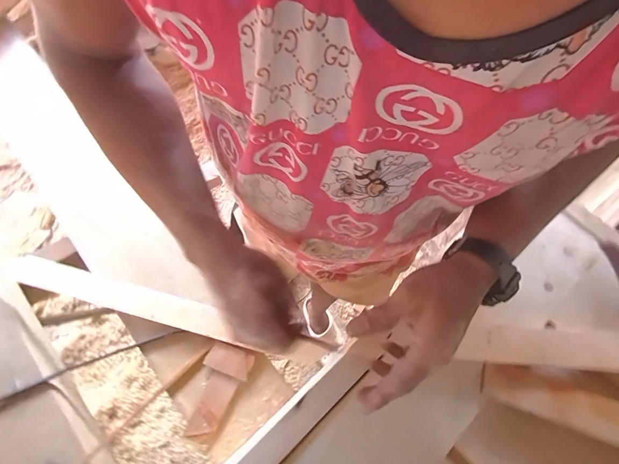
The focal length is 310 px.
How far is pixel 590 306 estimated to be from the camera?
445 millimetres

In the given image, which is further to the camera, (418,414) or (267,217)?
(418,414)

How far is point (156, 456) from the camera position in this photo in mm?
1221

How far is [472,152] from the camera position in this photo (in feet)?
0.676

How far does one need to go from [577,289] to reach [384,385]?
1.220 feet

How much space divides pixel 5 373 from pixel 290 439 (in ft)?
1.585

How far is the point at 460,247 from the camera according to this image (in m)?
0.303

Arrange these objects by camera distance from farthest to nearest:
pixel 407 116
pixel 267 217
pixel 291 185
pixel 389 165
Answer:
1. pixel 267 217
2. pixel 291 185
3. pixel 389 165
4. pixel 407 116

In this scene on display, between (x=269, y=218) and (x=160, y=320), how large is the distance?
328 millimetres

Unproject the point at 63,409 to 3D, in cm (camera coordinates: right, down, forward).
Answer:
(-38.9, 28.0, 49.0)

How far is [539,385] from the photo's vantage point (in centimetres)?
39.8

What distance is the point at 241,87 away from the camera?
0.194 meters

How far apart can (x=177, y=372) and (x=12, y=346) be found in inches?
11.40

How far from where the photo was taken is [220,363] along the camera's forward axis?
51.0 centimetres

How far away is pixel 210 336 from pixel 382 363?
308 mm

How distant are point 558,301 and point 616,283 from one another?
3.81 inches

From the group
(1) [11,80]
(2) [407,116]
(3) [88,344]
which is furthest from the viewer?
(3) [88,344]

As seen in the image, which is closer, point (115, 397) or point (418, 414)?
point (418, 414)

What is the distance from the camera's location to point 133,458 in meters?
1.196

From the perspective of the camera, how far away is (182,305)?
1.781ft

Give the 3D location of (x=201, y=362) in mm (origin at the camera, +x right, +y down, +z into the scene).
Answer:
(-178, 217, 514)

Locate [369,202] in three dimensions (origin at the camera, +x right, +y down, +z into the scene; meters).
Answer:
(0.053, -0.026, 0.271)

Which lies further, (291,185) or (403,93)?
(291,185)
